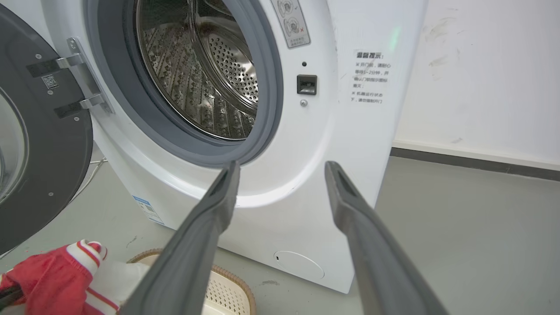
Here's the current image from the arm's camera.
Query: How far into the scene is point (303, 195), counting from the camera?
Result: 32.6 cm
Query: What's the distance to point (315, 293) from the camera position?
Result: 50.2 cm
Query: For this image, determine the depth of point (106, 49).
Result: 34.7 cm
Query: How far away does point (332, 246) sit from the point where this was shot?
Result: 37.9 cm
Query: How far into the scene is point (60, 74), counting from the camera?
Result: 34.6 cm
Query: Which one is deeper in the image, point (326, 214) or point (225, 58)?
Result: point (225, 58)
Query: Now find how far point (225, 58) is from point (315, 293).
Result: 73.1 cm
